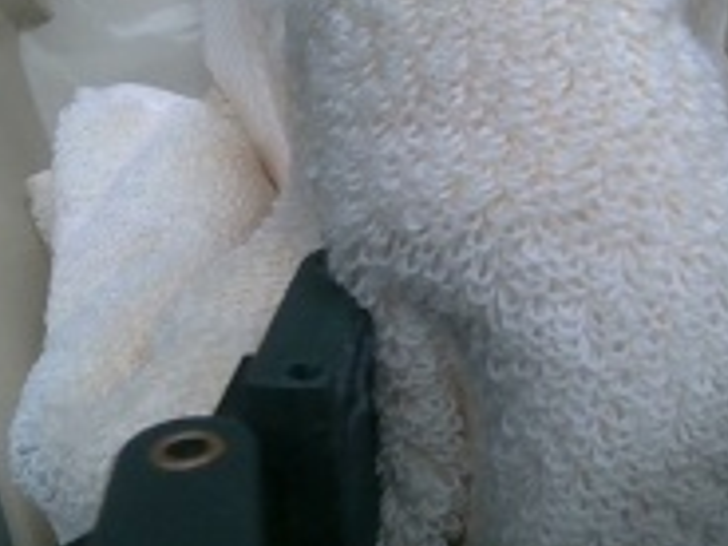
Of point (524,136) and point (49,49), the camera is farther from point (49,49).
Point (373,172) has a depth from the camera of 3.5 inches.
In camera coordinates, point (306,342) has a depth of 3.2 inches.
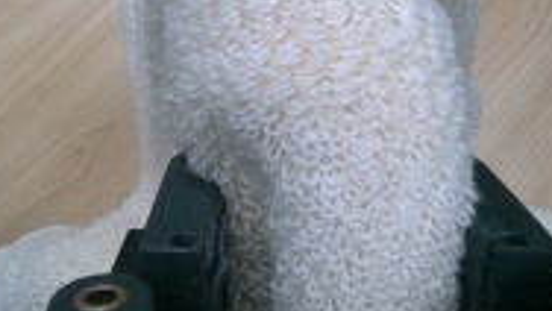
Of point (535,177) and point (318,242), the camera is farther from point (535,177).
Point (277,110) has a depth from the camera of 3.4 inches.
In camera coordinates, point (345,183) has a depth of 3.3 inches.
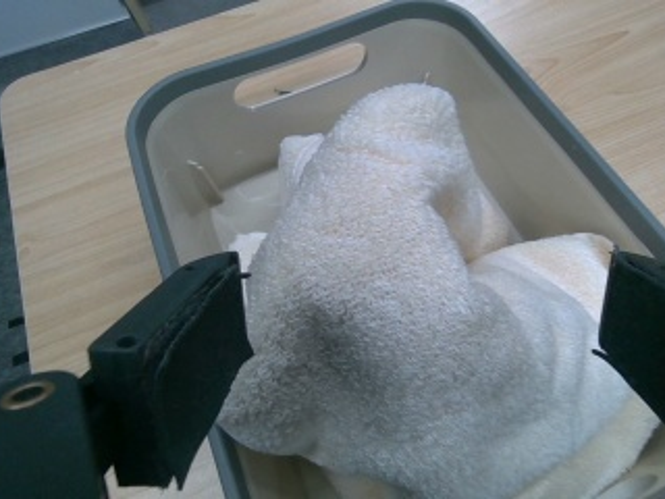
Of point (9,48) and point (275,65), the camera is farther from point (9,48).
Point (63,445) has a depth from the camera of 2.2 inches.
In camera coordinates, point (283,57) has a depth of 9.9 inches.
